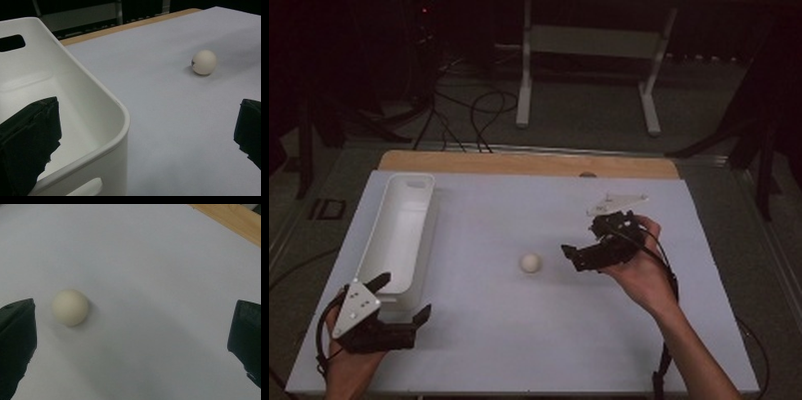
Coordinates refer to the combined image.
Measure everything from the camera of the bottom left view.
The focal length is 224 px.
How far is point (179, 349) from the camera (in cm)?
24.8
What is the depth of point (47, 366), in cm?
23.3
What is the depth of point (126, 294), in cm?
27.8
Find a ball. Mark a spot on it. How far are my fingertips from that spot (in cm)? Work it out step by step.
Where the fingertips would meet: pixel (127, 311), depth ≈ 11.2 cm
Ball: pixel (69, 308), depth ≈ 22.7 cm
Ahead = object depth − fingertip depth = 22.7 − 11.2 = 11.5 cm
Right of the fingertips ≈ -5.0 cm
Down from the fingertips ≈ 0.4 cm
Total distance = √(ahead² + right² + down²) = √(11.5² + (-5.0)² + 0.4²) = 12.5 cm
